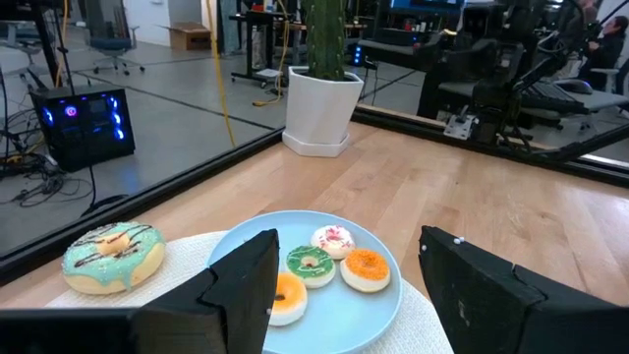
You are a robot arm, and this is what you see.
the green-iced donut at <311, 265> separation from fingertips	8.6 in.
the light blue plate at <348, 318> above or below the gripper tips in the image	Below.
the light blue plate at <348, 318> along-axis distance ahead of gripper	5.1 in.
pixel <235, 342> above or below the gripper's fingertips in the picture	Below.
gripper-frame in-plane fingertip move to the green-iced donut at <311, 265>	Left 0.7 in and down 5.2 in.
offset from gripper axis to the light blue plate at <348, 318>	Right 0.7 in and down 6.2 in.
